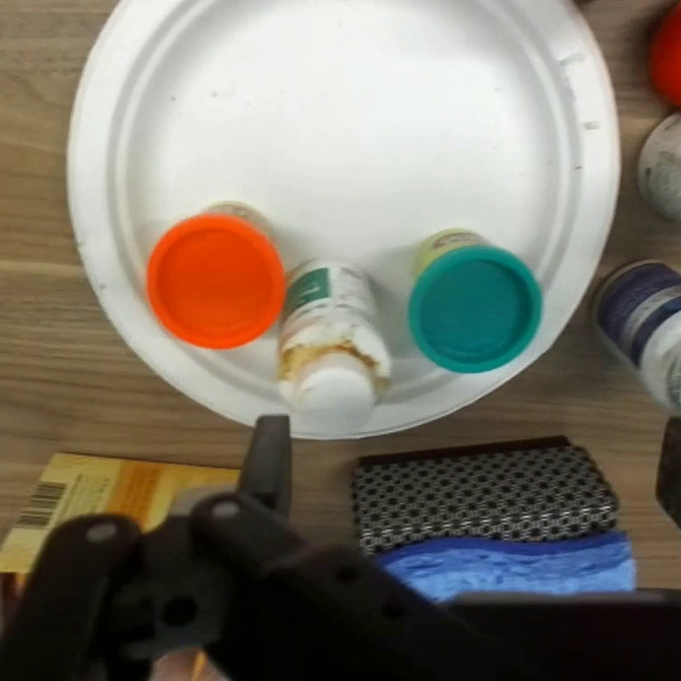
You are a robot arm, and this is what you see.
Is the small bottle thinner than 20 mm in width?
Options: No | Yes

No

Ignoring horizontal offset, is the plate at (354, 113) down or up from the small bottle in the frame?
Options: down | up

up

